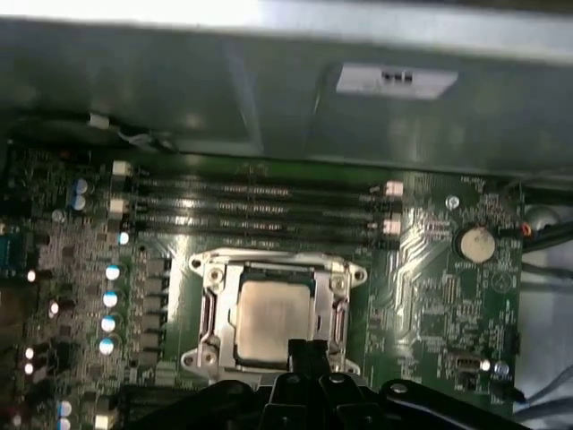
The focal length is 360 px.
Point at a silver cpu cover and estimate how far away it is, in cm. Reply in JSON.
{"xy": [265, 297], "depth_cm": 19.7}
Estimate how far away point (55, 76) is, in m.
0.116
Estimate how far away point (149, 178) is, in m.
0.203
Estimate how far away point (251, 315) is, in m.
0.197
